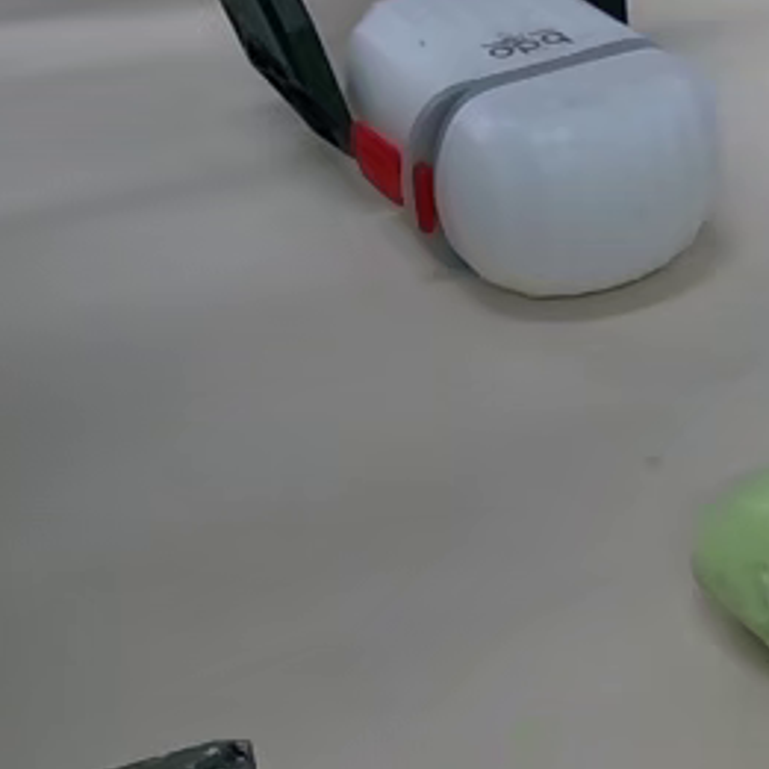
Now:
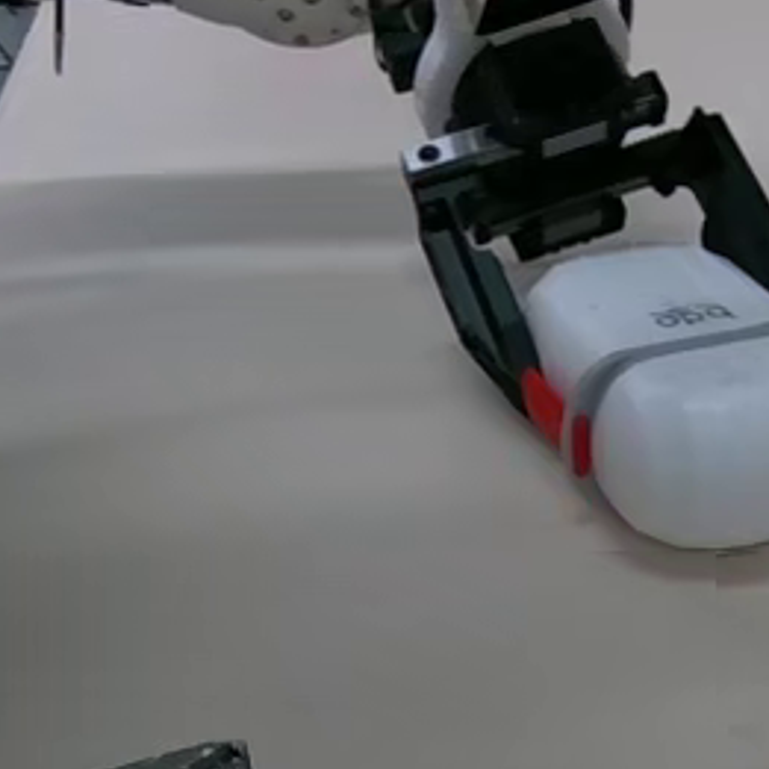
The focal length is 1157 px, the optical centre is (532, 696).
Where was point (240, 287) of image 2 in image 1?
[64, 71]
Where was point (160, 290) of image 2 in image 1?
out of view
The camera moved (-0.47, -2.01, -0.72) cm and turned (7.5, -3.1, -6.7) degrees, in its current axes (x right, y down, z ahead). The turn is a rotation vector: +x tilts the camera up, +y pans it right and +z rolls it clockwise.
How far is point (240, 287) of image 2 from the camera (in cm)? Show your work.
In image 1: (64, 71)
Lens distortion: too large to triangulate
Depth by eye ≈ 37.6 cm
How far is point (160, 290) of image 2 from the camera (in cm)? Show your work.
In image 1: out of view, so can't triangulate
Depth by eye ≈ 37.6 cm
